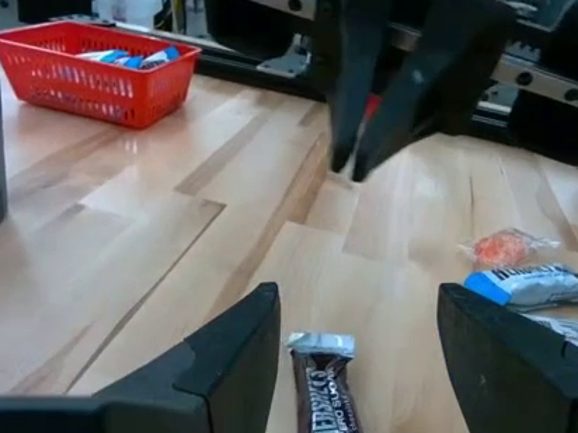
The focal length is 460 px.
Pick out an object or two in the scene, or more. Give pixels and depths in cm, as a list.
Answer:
- dark candy bar (326, 404): 18.6 cm

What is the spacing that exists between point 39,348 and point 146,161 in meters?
0.192

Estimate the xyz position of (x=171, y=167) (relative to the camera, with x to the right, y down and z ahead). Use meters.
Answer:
(-0.092, -0.039, 0.366)

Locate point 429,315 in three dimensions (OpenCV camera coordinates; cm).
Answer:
(8.0, 5.6, 25.1)

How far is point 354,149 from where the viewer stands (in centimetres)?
14.7

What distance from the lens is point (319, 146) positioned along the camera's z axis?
43.9 centimetres

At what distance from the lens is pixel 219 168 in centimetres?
37.4

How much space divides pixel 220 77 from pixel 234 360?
554 millimetres

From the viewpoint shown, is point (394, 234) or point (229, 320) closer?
point (229, 320)

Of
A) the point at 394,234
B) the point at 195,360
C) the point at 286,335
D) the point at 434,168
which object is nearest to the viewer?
the point at 195,360

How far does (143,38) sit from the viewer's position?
0.477 metres

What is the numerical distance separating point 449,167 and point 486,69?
0.283 m

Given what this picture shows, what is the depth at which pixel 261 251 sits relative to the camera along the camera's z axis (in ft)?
0.936

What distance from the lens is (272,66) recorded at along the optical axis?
0.578 metres

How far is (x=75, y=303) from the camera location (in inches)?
9.08

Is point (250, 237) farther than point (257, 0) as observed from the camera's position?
Yes

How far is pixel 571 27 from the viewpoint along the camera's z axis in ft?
0.537

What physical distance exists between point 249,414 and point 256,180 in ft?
0.972
